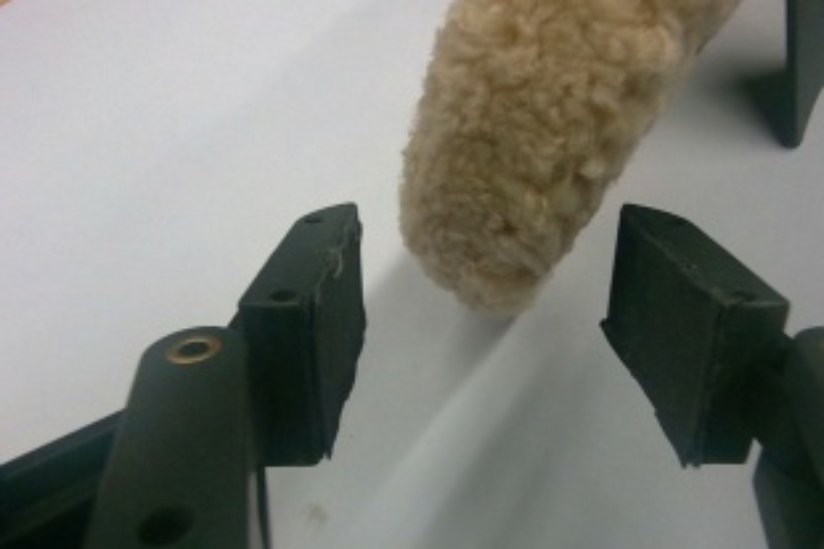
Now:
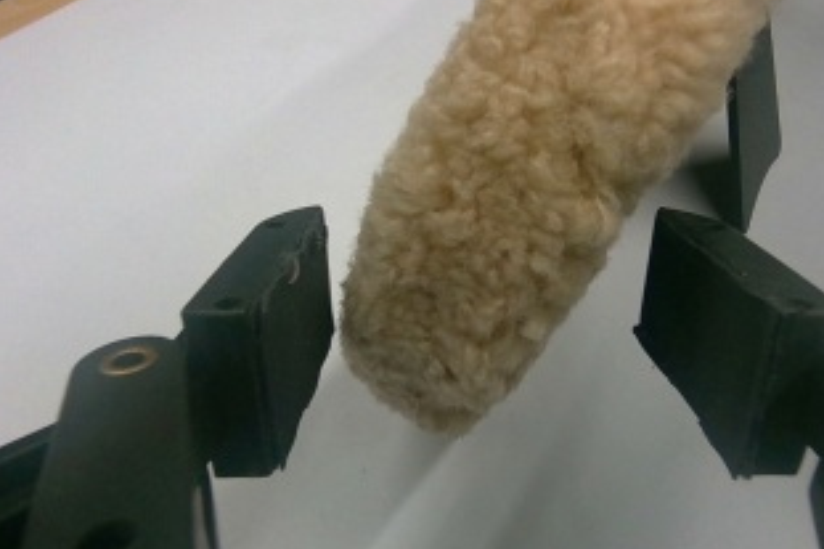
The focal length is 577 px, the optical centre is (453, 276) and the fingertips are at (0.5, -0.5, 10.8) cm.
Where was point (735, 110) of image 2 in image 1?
[794, 18]
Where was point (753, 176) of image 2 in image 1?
[809, 89]
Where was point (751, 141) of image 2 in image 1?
[808, 51]
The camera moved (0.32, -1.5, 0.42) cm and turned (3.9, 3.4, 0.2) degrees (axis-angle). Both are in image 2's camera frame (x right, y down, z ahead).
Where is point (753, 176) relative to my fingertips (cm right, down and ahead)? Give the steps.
Same point in image 1: (809, 89)
Lens distortion: small
With the camera's turn undone = (809, 89) rotated by (-3.9, -3.4, -0.2) degrees = (757, 136)
Disparity in y = 136 - 176 = -40 px
Pixels from centre = 136 - 276 = -140 px
Depth = (focal length · move down - pixels from centre · move ahead) / disparity = (577 · (-1.5) - (-140) · 0.42) / (-40) = (-865.5 - (-58.8)) / (-40) = -806.7 / (-40) = 20.2 cm
Right of the camera = (x - centre x) · depth / focal length = (753 - 453) · 20.2 / 577 = 10.5 cm
Down from the camera = (y - centre y) · depth / focal length = (176 - 276) · 20.2 / 577 = -3.5 cm
From the fingertips = (right, down, depth) - fingertips = (10.5, -3.5, 20.2) - (0.5, -0.5, 10.8) = (10.0, -3.0, 9.4) cm
Between the fingers? no
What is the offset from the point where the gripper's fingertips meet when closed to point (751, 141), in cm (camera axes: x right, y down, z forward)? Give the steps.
Same point in image 1: (808, 51)
Lens distortion: small
With the camera's turn undone = (808, 51) rotated by (-3.9, -3.4, -0.2) degrees = (754, 101)
Disparity in y = 101 - 141 = -40 px
Pixels from centre = 101 - 276 = -175 px
Depth = (focal length · move down - pixels from centre · move ahead) / disparity = (577 · (-1.5) - (-175) · 0.42) / (-40) = (-865.5 - (-73.5)) / (-40) = -792 / (-40) = 19.8 cm
Right of the camera = (x - centre x) · depth / focal length = (751 - 453) · 19.8 / 577 = 10.2 cm
Down from the camera = (y - centre y) · depth / focal length = (141 - 276) · 19.8 / 577 = -4.6 cm
From the fingertips = (right, down, depth) - fingertips = (10.2, -4.6, 19.8) - (0.5, -0.5, 10.8) = (9.7, -4.1, 9.0) cm
Between the fingers? no
